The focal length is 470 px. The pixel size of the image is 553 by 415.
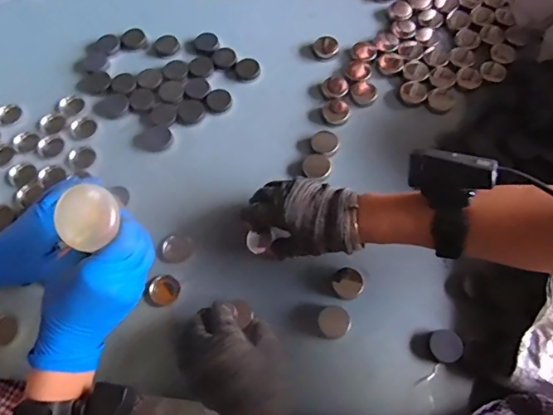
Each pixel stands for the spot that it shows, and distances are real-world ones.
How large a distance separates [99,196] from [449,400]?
38.9 centimetres

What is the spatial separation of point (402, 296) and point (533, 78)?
348 millimetres

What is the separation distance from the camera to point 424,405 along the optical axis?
1.551ft

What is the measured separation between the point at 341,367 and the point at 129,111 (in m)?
0.412

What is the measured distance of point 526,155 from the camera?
21.35 inches

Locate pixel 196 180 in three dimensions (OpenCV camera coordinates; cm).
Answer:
(-10.1, -3.4, 58.6)

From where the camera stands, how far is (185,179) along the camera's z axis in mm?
586

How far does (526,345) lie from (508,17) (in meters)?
0.484

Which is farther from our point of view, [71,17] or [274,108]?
[71,17]

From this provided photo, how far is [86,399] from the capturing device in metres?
0.405

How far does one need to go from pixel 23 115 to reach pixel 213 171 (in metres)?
0.273

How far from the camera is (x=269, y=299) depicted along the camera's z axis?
1.690 ft

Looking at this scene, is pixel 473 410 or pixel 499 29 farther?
pixel 499 29

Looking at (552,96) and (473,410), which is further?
(552,96)

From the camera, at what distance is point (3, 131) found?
0.610 meters

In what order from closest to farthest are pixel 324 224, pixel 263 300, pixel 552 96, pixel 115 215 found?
pixel 115 215 → pixel 324 224 → pixel 263 300 → pixel 552 96

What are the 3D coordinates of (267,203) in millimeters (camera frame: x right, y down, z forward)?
(-10, -4, 478)

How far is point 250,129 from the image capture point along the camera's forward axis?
60.9cm

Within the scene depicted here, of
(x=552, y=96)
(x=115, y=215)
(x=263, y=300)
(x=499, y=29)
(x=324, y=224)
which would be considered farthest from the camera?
(x=499, y=29)

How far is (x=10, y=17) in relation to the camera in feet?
2.247

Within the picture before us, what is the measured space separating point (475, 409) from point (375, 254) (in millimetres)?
181

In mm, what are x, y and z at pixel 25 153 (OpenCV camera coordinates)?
(-325, -69, 593)

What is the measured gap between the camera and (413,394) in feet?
1.571
